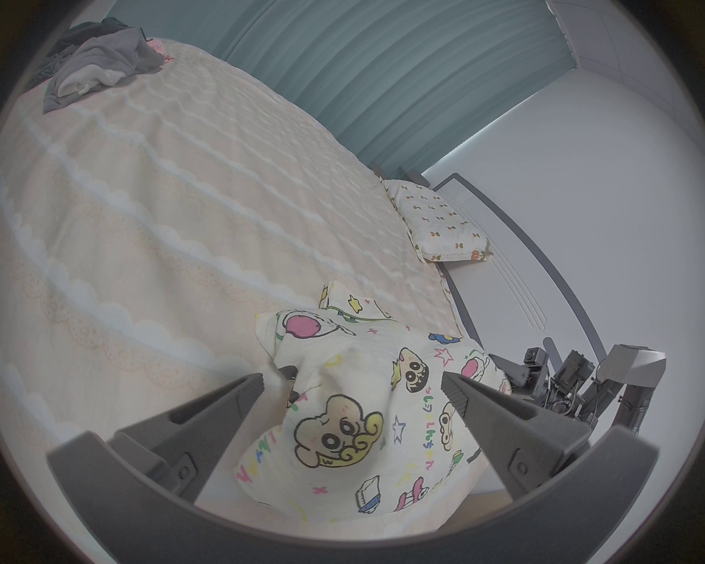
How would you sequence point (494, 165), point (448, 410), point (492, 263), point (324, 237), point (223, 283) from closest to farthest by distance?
1. point (223, 283)
2. point (448, 410)
3. point (324, 237)
4. point (492, 263)
5. point (494, 165)

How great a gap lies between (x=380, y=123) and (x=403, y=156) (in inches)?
13.79

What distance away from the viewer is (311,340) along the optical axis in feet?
0.38

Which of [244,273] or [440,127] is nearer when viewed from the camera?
[244,273]

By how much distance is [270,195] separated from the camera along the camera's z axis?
0.23m

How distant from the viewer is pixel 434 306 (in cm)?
48.8

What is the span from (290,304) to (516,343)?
821 millimetres

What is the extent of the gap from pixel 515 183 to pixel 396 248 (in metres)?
0.95

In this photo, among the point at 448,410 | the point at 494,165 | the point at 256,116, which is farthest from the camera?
the point at 494,165

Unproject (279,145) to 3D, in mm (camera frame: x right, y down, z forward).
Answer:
(-154, -294, 340)

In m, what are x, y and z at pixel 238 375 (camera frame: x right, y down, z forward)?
(-0.074, 0.061, 0.106)

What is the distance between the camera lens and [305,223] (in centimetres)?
25.9

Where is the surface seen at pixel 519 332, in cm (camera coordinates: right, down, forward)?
(64.9, 19.2, 57.1)

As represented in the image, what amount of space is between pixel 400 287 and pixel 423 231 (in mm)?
479

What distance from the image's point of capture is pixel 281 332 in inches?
5.00

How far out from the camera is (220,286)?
0.13 m

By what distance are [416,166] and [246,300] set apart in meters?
1.75

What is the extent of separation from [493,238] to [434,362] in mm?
913

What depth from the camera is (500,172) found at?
86.9cm

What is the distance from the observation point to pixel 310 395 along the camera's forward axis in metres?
0.10

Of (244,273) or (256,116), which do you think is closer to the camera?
(244,273)

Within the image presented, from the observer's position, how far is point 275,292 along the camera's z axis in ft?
0.55

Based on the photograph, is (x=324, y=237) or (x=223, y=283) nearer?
(x=223, y=283)
